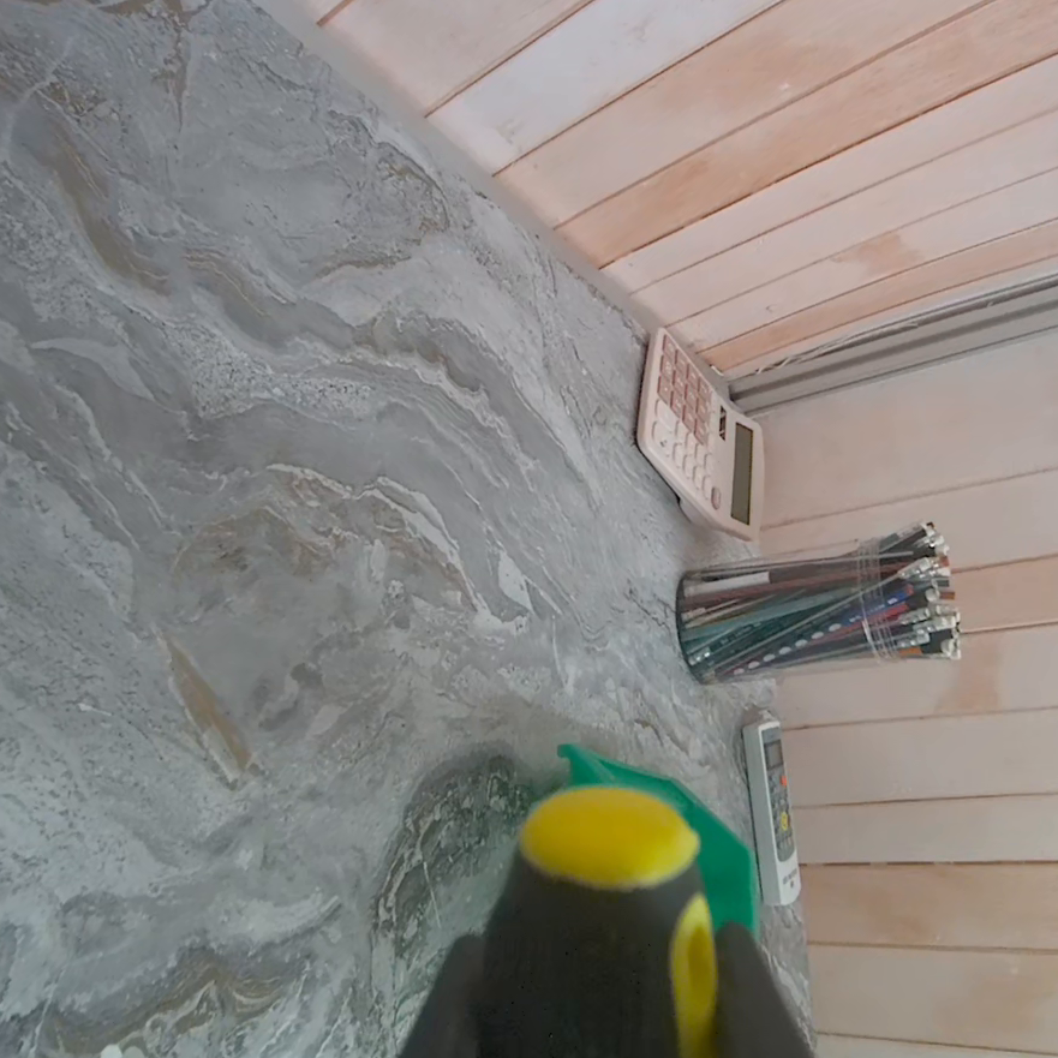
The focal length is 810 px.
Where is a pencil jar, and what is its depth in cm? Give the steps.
Position in the image: (862, 602)
Opposite edges: (678, 628), (952, 588)
Size in pixels = sqrt((952 - 678)^2 + (628 - 588)^2) = 277 px
Actual size: about 19.0 cm
Distance = focal length * actual size / size in pixels = 810 * 19.0 / 277 = 55.6 cm
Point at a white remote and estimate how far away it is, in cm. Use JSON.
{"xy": [766, 767], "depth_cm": 66.6}
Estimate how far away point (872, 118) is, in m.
0.53
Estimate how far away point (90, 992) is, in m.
0.23
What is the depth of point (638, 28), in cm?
44.3
